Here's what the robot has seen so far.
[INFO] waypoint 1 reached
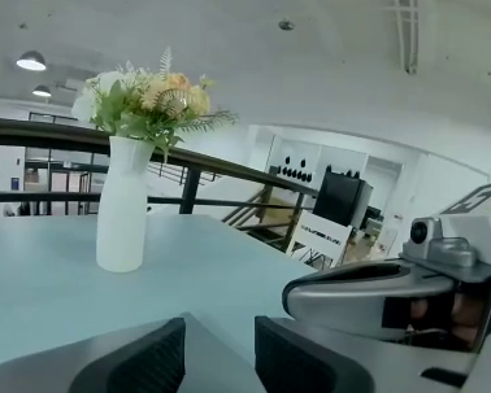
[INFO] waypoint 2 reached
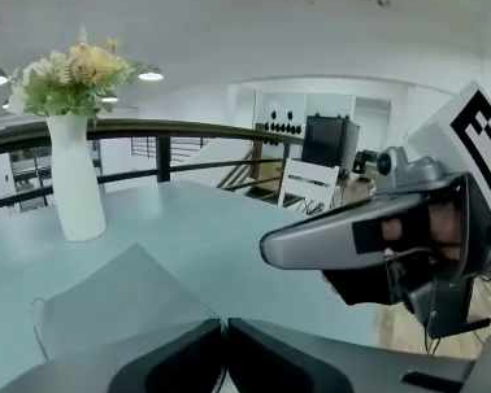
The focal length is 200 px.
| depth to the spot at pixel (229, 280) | 27.2 cm |
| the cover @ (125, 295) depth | 20.3 cm |
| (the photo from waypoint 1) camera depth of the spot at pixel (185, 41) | 336.0 cm |
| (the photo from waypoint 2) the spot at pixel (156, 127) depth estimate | 80.7 cm |
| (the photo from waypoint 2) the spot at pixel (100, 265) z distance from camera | 24.8 cm |
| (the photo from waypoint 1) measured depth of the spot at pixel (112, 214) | 28.1 cm |
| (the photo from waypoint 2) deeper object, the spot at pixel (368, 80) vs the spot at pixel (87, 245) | the spot at pixel (368, 80) |
